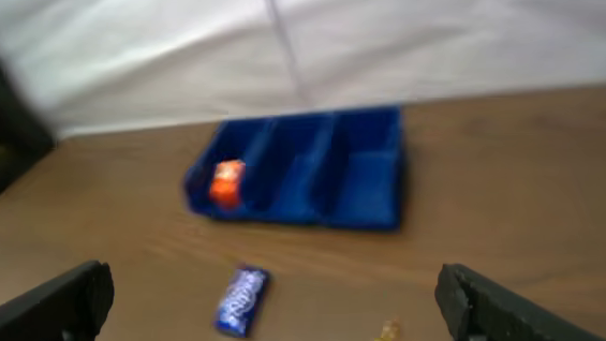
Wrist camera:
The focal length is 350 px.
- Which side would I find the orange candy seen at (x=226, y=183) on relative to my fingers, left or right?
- Going by the photo, left.
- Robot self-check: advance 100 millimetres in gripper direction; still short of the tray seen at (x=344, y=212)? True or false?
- True.
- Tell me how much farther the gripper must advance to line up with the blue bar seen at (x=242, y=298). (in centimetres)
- Looks like 19.5 centimetres.
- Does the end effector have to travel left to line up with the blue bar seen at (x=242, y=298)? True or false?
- True.
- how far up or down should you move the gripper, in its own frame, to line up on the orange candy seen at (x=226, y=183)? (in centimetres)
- The up/down move of the end effector in its own frame that lines it up with the orange candy seen at (x=226, y=183) is 21.1 centimetres down.
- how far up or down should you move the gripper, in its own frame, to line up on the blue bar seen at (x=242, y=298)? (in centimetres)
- In the gripper's frame, the vertical correction needed to align with the blue bar seen at (x=242, y=298) is 25.1 centimetres down.
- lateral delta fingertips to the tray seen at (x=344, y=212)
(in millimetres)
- 82 millimetres to the right to line up with the tray seen at (x=344, y=212).
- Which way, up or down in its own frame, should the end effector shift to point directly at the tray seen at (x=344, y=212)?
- In the gripper's frame, the vertical direction toward the tray seen at (x=344, y=212) is down.
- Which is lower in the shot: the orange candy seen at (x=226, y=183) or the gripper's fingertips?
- The gripper's fingertips are lower in the shot.
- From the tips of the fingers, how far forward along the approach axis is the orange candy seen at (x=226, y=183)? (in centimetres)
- Close to 36.8 centimetres.
